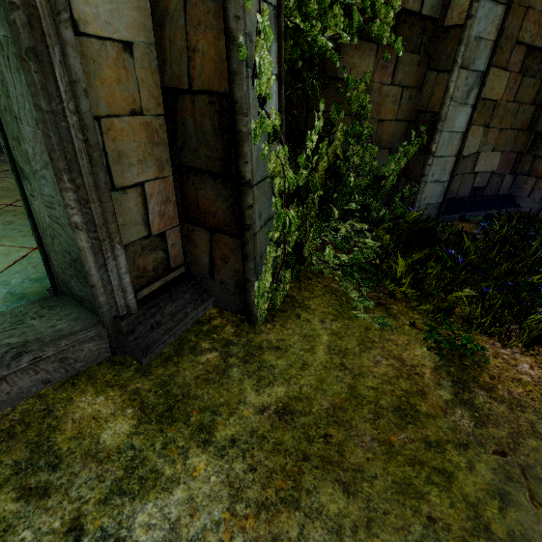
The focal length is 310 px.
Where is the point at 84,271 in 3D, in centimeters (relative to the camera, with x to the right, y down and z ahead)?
(-134, 1, 227)

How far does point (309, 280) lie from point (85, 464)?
2.51 meters

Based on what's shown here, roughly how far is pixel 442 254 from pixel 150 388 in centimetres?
318

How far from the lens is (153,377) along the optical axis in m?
2.44

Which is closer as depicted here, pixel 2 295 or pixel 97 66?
pixel 97 66

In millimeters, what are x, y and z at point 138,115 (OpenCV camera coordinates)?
(-930, -1098, 2226)

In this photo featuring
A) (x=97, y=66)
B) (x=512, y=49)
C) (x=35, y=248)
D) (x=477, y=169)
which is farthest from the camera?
(x=477, y=169)

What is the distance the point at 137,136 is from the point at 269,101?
3.34 feet

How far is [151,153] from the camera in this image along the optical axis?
2.40 m

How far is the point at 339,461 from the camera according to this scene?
1923mm

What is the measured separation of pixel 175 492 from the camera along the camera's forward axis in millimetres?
1776

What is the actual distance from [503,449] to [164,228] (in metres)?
3.01

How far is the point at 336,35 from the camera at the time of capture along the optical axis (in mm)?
3512

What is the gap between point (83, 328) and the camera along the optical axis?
2379 mm

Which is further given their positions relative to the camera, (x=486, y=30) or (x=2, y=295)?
(x=486, y=30)

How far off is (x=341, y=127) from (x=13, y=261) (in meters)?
3.69

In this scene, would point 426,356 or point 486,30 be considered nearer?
point 426,356

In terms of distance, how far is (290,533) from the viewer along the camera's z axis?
1.61m

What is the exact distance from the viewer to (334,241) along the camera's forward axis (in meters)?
4.04

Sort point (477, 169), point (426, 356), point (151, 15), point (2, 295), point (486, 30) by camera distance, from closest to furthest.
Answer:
point (151, 15) < point (426, 356) < point (2, 295) < point (486, 30) < point (477, 169)

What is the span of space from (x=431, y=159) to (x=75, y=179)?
4783 millimetres

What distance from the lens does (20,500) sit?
1.70 metres

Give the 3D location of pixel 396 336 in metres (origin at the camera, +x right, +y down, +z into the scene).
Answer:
(1.18, 0.62, 2.86)
